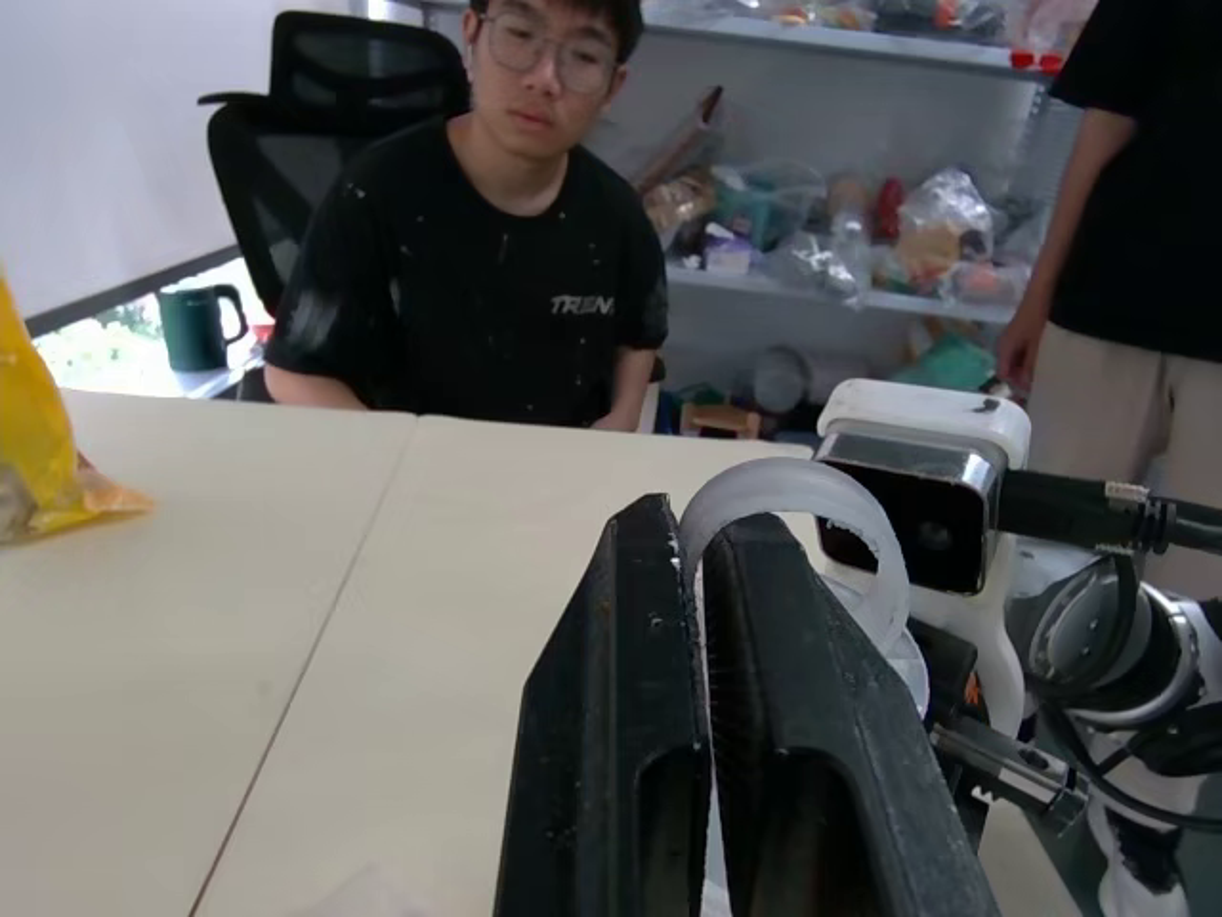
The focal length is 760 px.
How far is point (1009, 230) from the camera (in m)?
1.534
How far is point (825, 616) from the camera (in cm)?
7.0
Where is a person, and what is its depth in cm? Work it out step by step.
Pixel: (499, 251)
Edge pixels: (328, 192), (648, 218)
Size in the image = sqrt((648 - 328)^2 + (218 - 192)^2) = 321 px
Real size: about 40.1 cm
Distance from the camera = focal length * real size / size in the image = 760 * 40.1 / 321 = 94.9 cm
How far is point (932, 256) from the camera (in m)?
1.499
